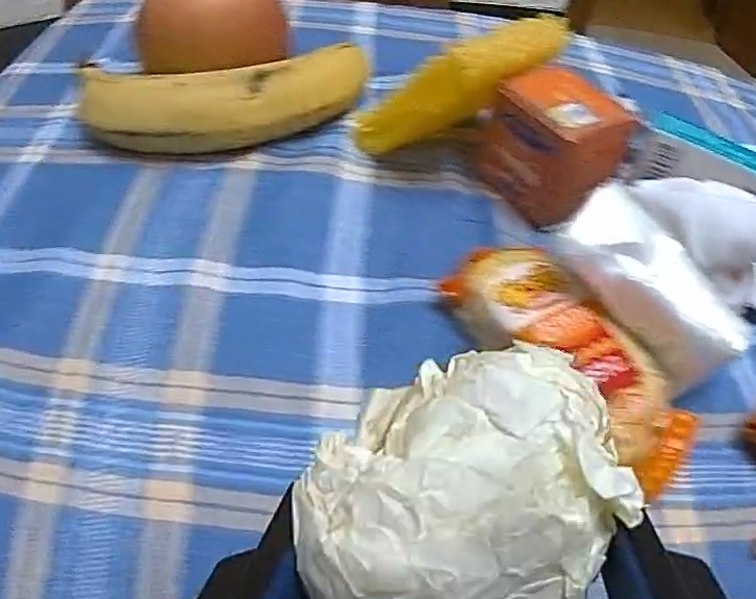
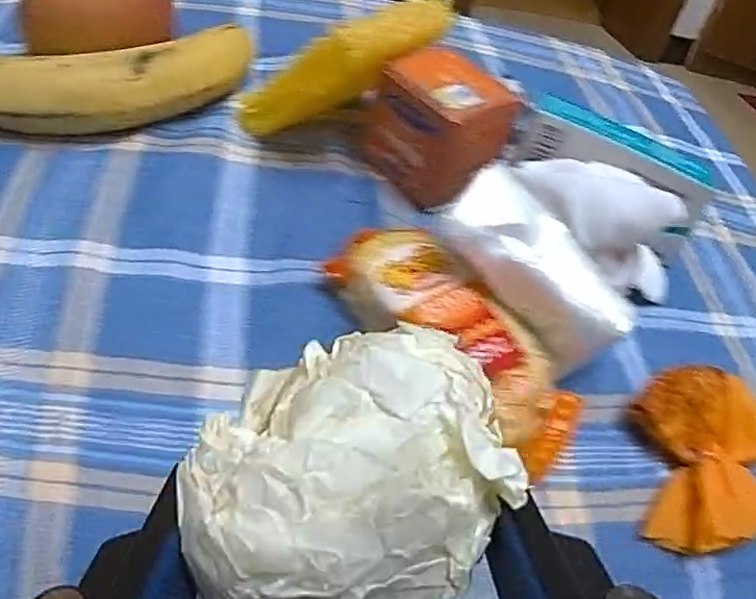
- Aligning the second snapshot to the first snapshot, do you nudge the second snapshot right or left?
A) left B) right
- B
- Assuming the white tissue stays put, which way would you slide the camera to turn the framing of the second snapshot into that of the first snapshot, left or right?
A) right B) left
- B
